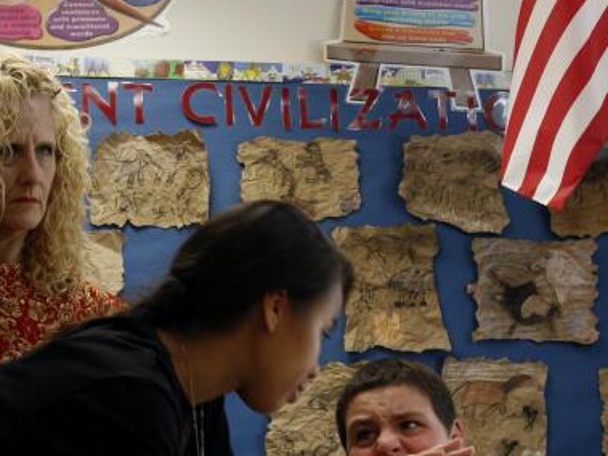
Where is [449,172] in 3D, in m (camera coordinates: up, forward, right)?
(0.16, 4.02, 0.43)

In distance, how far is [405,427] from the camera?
8.02ft

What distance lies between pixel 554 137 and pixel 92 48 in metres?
1.40

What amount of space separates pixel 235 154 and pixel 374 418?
162 cm

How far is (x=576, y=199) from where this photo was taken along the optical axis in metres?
4.06

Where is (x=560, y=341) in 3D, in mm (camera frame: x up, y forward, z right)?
(-328, 3970, 746)

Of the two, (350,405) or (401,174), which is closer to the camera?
(350,405)

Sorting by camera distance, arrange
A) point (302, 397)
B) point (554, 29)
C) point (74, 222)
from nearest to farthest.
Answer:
1. point (74, 222)
2. point (554, 29)
3. point (302, 397)

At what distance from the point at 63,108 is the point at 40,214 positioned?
0.70 ft

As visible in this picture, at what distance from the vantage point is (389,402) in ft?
8.08

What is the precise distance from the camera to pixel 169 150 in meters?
3.91

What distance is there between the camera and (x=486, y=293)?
3.96 m

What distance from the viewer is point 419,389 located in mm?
2481

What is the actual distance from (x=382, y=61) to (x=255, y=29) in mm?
383

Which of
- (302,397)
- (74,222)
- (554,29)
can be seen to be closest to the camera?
(74,222)

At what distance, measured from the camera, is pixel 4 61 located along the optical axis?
2.17 meters

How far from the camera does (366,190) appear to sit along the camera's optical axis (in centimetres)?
399

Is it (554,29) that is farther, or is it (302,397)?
(302,397)

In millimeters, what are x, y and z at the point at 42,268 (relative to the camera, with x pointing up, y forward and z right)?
(-64, 2131, -404)

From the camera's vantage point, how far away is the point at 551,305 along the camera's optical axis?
399cm

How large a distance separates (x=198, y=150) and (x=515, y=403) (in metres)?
1.16

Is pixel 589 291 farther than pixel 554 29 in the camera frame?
Yes

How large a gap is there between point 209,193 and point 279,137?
0.26m
